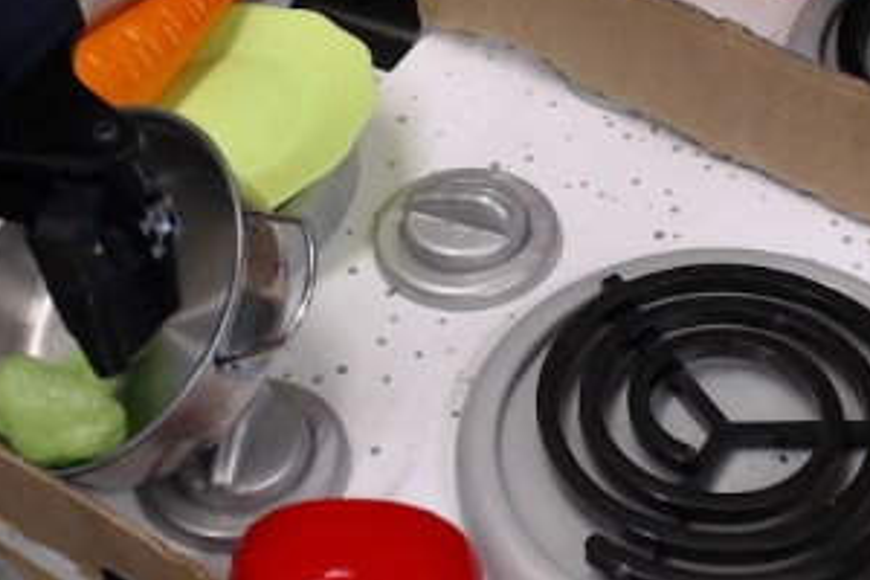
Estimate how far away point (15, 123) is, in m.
0.361
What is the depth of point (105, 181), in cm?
36.3
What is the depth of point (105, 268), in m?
0.369
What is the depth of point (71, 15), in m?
0.381
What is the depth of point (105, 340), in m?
0.383
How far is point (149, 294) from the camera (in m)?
0.398
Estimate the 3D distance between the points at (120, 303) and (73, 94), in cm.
5.1
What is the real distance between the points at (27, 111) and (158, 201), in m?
0.032
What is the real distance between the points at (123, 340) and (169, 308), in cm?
2.3
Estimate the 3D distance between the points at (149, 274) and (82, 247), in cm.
3.7
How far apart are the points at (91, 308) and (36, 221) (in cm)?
2.2
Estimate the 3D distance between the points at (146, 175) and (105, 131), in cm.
2.2
